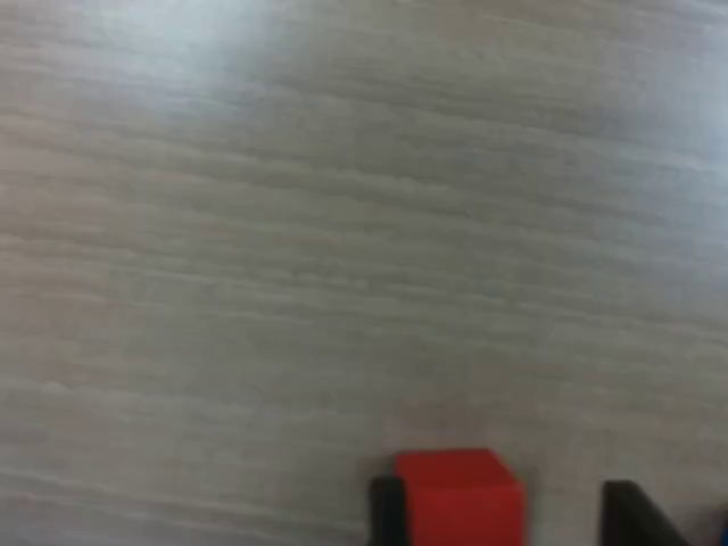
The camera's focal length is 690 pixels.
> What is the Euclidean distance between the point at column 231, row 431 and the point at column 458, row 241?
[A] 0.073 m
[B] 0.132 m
A
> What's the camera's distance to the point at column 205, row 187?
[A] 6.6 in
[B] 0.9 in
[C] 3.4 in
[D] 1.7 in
A
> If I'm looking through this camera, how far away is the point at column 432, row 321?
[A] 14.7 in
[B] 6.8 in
B
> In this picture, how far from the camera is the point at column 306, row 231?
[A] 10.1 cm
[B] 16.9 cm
B
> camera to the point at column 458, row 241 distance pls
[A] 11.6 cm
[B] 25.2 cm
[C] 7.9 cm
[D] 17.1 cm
D
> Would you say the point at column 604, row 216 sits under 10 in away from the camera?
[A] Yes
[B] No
A
